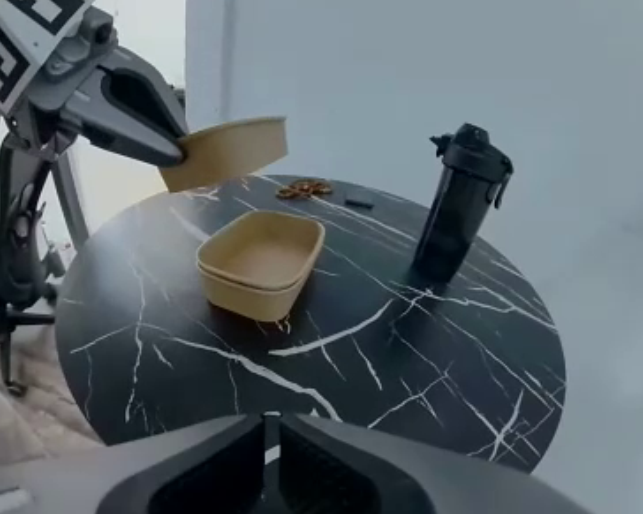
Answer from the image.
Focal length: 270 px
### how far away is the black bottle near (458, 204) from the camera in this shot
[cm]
35.1 cm

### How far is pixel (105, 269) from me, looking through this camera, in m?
0.284 m

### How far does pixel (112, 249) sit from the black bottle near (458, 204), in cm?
49.8 cm

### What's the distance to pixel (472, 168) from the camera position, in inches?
12.5 in

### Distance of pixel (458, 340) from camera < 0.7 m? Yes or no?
yes

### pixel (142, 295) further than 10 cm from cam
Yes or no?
yes

